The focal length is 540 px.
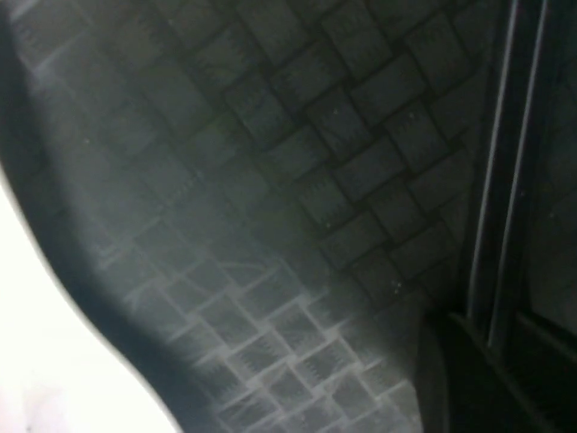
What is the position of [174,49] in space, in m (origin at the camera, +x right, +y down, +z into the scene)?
(-0.020, -0.030, 0.097)

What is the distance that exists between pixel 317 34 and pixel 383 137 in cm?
2.3

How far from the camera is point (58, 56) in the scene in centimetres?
9.6

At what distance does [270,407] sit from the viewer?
129 millimetres

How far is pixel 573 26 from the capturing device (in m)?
0.10

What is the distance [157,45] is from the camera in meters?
0.10

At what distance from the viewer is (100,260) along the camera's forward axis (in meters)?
0.11

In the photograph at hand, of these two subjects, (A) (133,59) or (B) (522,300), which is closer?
(A) (133,59)

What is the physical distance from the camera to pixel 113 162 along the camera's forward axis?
4.09 inches

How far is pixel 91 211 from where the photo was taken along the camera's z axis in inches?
4.22

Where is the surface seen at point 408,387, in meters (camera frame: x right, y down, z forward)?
(0.028, 0.040, 0.129)

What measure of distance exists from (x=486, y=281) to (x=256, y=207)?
0.168 feet

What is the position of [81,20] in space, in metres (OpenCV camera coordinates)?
(-0.036, -0.034, 0.094)

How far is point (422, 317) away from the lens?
4.69 inches

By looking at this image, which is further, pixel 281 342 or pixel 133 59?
pixel 281 342

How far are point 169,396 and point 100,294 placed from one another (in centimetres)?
3.0

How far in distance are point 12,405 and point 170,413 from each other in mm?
34

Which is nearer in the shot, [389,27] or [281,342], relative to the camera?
[389,27]

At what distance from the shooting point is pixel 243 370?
0.408ft

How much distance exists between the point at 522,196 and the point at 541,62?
2.6cm

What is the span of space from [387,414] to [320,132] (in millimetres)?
71
